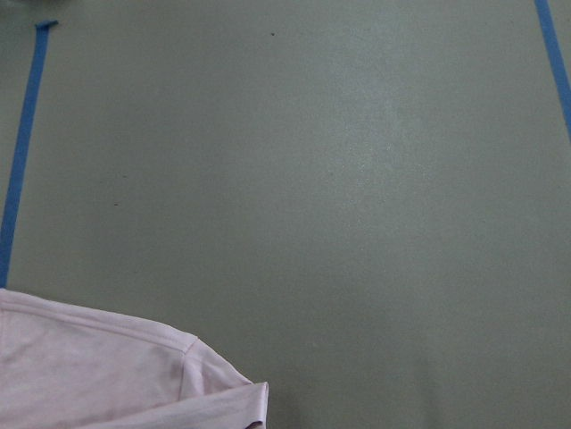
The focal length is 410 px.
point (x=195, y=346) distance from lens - 25.6 centimeters.
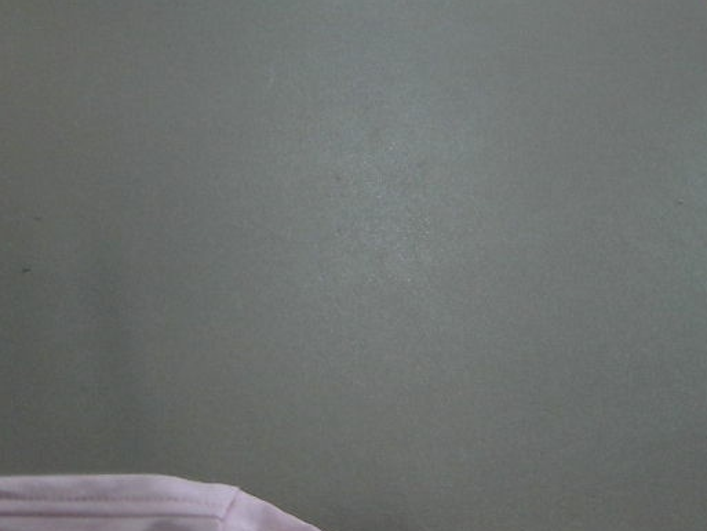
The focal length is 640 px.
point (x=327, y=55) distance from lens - 28.4 centimeters.
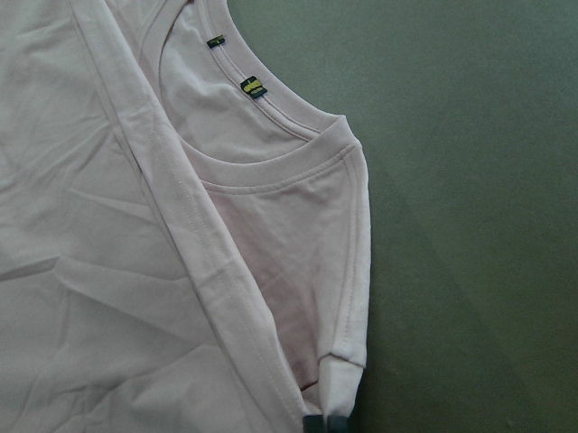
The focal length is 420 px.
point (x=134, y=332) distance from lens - 23.5 centimeters.
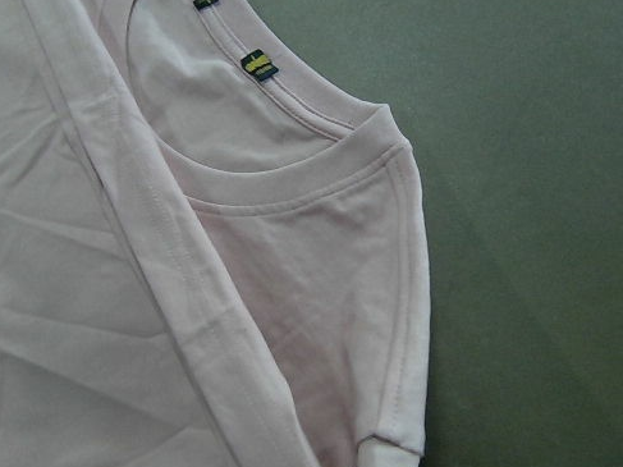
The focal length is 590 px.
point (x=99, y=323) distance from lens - 24.9 centimeters.
